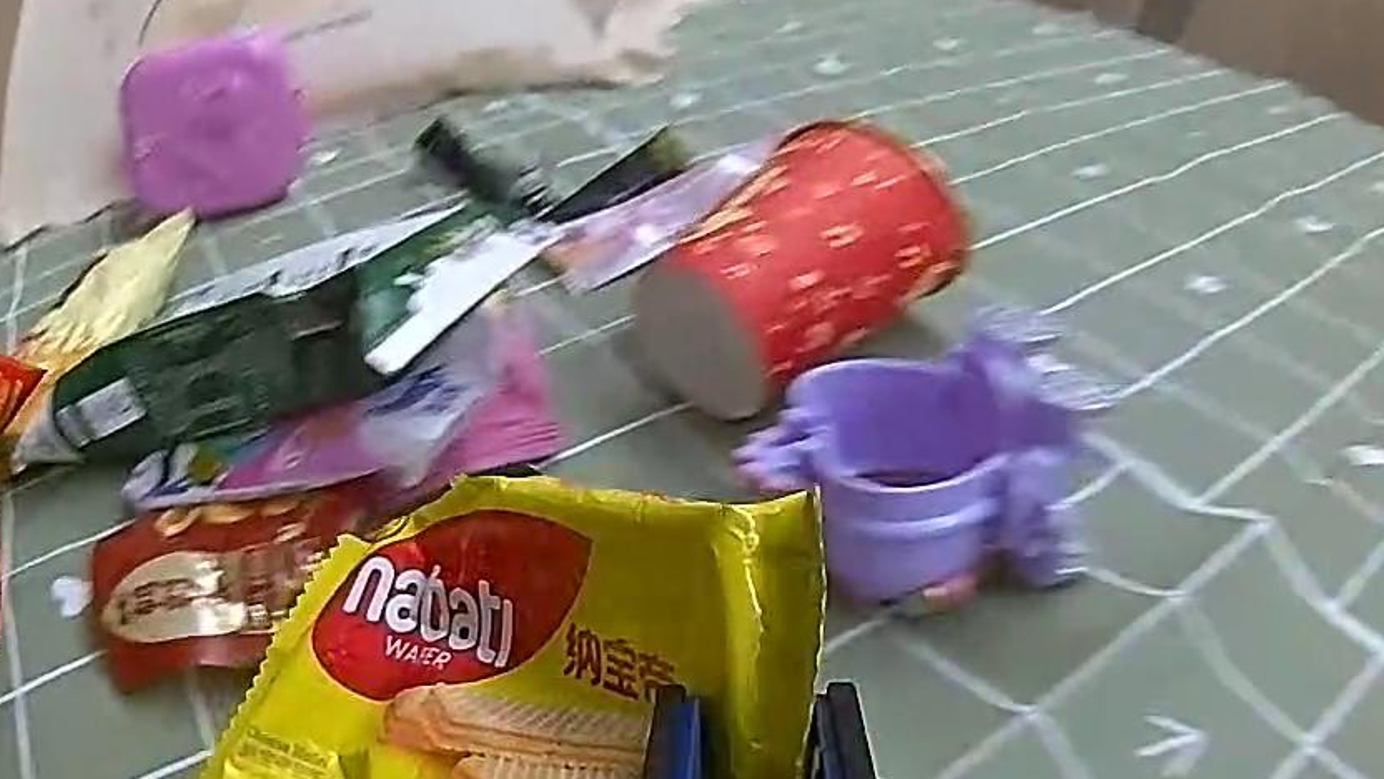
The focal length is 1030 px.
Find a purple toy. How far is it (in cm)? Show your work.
Position in the image: (899, 451)
Opposite edges: (767, 492), (1074, 440)
Apparent size = sqrt((1074 - 767)^2 + (492 - 440)^2) = 311 px
True size: about 6.9 cm
Distance = focal length * true size / apparent size = 1030 * 6.9 / 311 = 22.9 cm
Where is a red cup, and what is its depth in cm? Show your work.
Position in the image: (852, 227)
Opposite edges: (644, 362), (934, 164)
Apparent size = sqrt((934 - 644)^2 + (362 - 164)^2) = 351 px
True size: about 10.6 cm
Distance = focal length * true size / apparent size = 1030 * 10.6 / 351 = 31.1 cm
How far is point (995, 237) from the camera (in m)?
0.393
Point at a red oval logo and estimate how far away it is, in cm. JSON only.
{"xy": [474, 595], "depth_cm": 15.3}
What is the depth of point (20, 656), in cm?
22.3
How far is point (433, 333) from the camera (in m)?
0.232
